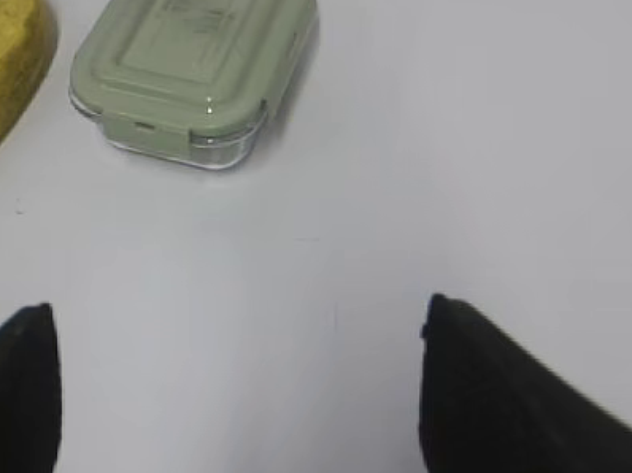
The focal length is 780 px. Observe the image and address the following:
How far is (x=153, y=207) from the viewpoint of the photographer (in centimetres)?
41.0

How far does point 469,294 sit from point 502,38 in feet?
0.582

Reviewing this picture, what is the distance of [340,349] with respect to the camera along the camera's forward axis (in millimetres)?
372

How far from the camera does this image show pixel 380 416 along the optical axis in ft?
1.169

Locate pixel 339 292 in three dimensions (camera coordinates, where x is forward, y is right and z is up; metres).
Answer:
(0.387, 0.011, -0.028)

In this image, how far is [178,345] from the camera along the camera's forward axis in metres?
0.370

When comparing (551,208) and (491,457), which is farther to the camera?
(551,208)

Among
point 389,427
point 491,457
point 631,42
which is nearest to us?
point 491,457

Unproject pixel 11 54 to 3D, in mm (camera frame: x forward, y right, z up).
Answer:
(421, -170, 102)

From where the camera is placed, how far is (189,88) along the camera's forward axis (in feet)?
1.234

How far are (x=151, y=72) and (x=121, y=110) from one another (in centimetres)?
2.6

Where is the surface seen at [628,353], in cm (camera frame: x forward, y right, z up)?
(37.7, 14.2, -5.3)

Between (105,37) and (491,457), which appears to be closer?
(491,457)

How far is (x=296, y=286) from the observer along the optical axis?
38.9 centimetres

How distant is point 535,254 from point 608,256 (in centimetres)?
3.5

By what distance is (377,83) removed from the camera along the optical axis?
1.505 ft

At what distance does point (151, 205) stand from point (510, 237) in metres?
0.187

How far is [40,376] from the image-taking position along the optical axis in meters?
0.107

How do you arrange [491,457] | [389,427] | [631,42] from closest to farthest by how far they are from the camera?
[491,457], [389,427], [631,42]

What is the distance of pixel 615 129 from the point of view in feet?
1.458

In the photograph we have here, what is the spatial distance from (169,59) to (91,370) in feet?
0.518

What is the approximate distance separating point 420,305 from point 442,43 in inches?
7.01
